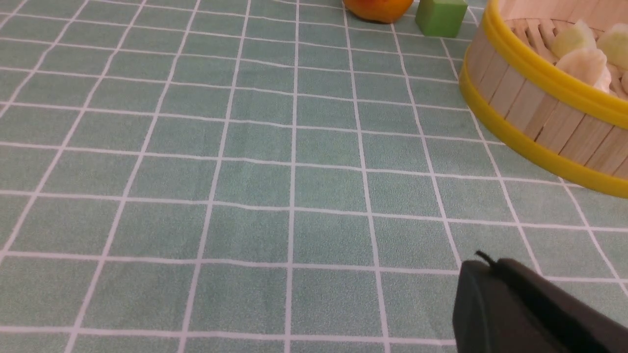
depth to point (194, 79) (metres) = 0.347
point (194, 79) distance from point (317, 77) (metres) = 0.099
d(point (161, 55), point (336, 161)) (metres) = 0.178
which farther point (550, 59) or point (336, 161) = point (550, 59)
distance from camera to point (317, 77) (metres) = 0.371
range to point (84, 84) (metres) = 0.327
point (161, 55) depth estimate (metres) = 0.365
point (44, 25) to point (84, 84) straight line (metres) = 0.097
